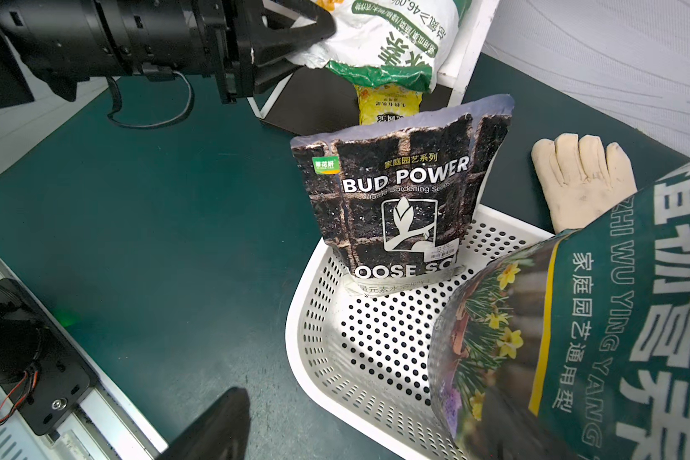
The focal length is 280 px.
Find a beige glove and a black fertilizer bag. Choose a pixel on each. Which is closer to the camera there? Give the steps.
Beige glove: at (584, 176), depth ≈ 42.2 cm
Black fertilizer bag: at (395, 178), depth ≈ 23.4 cm
Depths: 23.4 < 42.2
Closer to the camera: black fertilizer bag
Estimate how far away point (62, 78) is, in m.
0.185
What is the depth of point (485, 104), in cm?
21.5
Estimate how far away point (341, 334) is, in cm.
36.2
